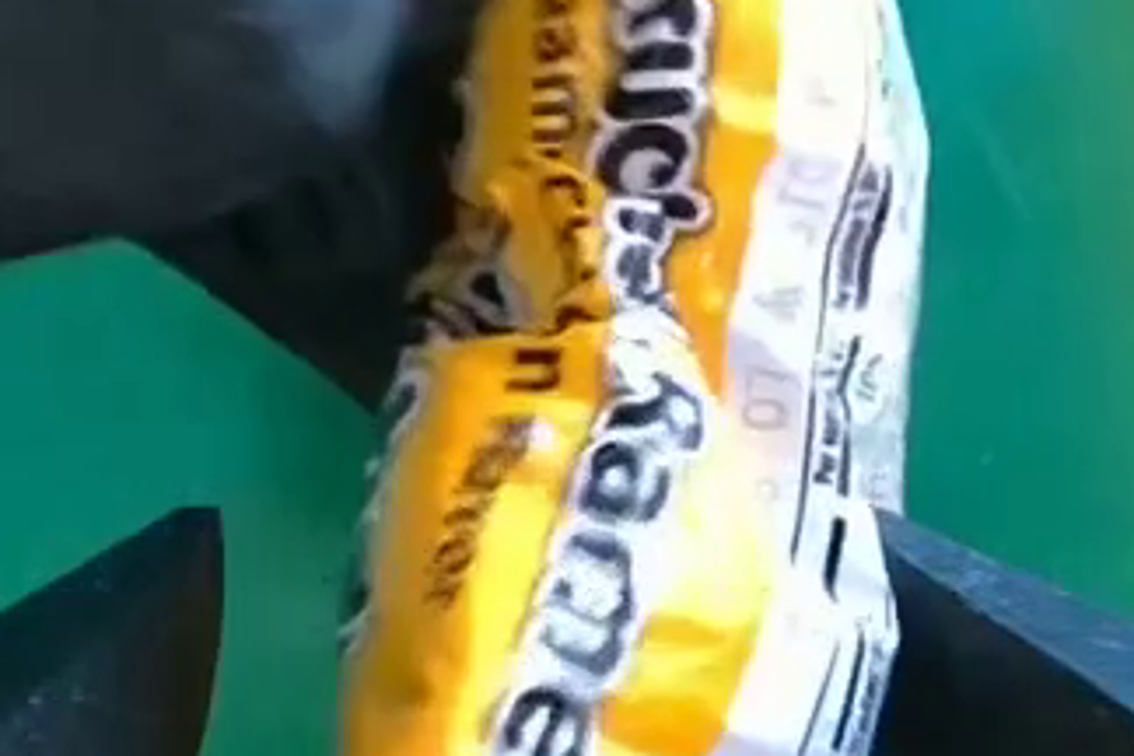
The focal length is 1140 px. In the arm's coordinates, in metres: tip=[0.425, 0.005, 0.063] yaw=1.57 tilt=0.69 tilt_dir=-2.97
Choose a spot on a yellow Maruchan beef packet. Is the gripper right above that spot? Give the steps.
Yellow Maruchan beef packet: at (715, 103)
Going straight down, the gripper lands at: (552, 576)
Error right in the picture ≈ 0.014 m
Error up in the picture ≈ 0.025 m
Picture right, in the arm's axes = (cos(yaw), sin(yaw)) = (cos(1.57), sin(1.57)) = (0.001, 1.000)
Picture up, in the arm's axes = (-sin(yaw), cos(yaw)) = (-1.000, 0.001)
Move = error right × picture right + error up × picture up = 0.014 × (0.001, 1.000) + 0.025 × (-1.000, 0.001) = (-0.025, 0.014) m
New position = tip + move = (0.425, 0.005) + (-0.025, 0.014) = (0.400, 0.019) m
Length of the move = √((-0.025)² + 0.014²) = 0.029 m
Lined up (within 0.02 m)? 0.029 ≥ 0.02, so no
